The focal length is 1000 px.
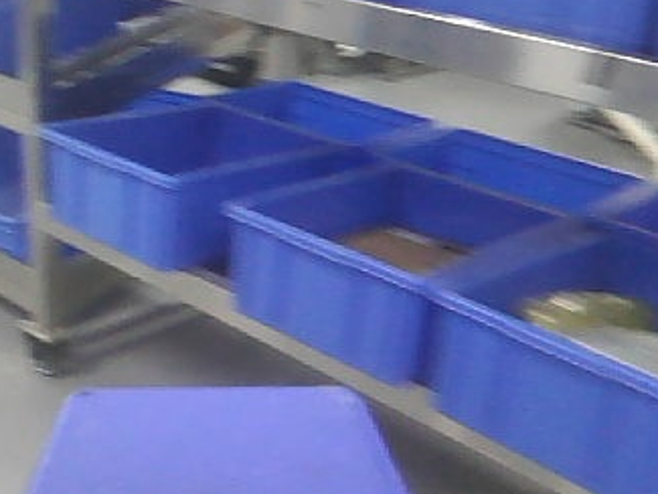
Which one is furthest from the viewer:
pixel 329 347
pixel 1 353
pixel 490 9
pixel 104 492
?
pixel 1 353

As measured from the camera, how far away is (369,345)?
144.0 centimetres

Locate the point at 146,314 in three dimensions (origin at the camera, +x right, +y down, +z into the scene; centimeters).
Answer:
(-42.3, 15.8, 230.7)

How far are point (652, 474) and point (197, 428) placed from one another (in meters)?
1.133

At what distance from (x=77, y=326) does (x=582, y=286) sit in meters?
1.126

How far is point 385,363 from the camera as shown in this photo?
1432mm

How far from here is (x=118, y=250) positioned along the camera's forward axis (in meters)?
1.829

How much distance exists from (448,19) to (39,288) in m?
1.140

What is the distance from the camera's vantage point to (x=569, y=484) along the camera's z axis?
1.244 metres

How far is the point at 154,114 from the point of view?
195.2 centimetres

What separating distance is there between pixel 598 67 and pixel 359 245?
655mm

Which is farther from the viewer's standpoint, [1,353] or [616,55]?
[1,353]

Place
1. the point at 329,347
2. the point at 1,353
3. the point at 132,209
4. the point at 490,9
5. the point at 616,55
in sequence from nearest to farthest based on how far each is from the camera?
1. the point at 616,55
2. the point at 490,9
3. the point at 329,347
4. the point at 132,209
5. the point at 1,353

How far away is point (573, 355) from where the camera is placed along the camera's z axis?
3.973ft

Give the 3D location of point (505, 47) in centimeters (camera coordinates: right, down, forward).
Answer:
(20.3, -23.3, 122.9)

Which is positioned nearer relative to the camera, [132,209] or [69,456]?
[69,456]

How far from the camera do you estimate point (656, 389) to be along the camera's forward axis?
1.137 metres

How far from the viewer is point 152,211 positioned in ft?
5.569

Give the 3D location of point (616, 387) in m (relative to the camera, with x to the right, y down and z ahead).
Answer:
(0.320, 0.160, 1.175)

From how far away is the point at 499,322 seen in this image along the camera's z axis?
1.269 metres

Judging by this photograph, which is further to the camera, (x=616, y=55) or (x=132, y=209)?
(x=132, y=209)

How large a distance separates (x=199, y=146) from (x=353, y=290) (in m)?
0.759

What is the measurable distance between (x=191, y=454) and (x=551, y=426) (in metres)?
1.193
